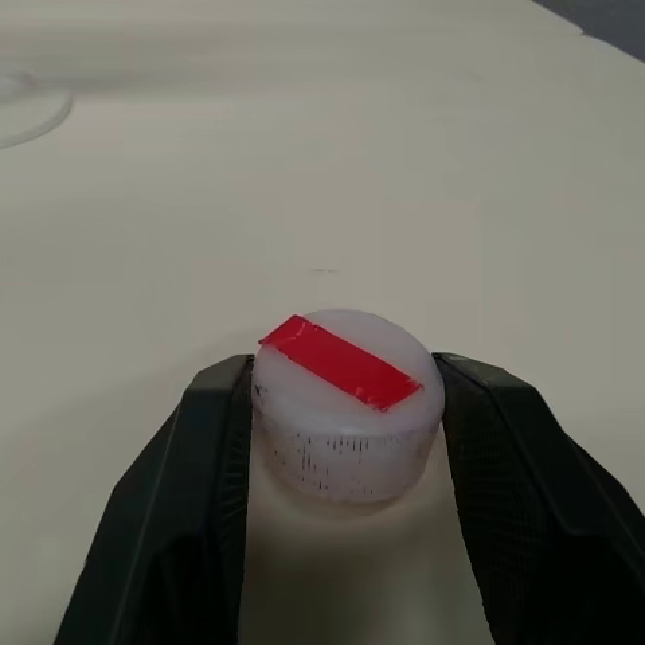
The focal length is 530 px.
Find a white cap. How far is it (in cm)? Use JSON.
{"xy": [343, 403], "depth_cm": 8.6}
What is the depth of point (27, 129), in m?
0.197
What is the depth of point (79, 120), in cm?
20.9
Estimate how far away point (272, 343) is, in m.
0.095
